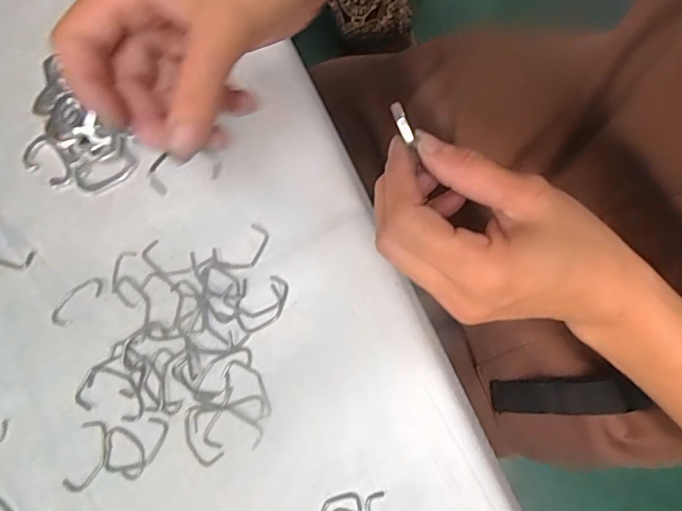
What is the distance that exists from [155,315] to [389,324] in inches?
5.77

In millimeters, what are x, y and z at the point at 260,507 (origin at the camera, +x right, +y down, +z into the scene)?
(-46, 147, 304)

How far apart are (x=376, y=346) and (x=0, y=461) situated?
0.233m

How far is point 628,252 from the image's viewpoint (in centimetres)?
22.0

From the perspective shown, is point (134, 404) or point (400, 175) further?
point (134, 404)

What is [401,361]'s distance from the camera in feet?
1.027

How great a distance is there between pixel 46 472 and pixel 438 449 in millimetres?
232

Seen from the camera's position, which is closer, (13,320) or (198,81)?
(198,81)

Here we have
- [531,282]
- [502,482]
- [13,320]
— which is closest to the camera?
[531,282]

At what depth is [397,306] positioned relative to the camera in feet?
1.057

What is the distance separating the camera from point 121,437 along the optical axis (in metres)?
0.318

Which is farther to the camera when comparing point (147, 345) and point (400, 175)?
point (147, 345)

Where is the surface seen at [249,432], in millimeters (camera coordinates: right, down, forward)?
(-54, 106, 313)

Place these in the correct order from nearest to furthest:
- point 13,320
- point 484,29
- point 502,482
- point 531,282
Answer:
point 531,282 → point 502,482 → point 13,320 → point 484,29

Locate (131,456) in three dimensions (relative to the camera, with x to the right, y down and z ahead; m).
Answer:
(-0.124, 0.119, 0.315)

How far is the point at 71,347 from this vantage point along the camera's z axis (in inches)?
13.03

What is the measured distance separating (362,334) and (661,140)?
8.89 inches

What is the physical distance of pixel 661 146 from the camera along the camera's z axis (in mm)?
312

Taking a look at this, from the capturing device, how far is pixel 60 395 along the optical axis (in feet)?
1.063

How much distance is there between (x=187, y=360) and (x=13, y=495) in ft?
0.406

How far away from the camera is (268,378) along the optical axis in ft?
1.048

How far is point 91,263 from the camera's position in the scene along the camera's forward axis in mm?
344

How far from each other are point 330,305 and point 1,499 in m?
0.222
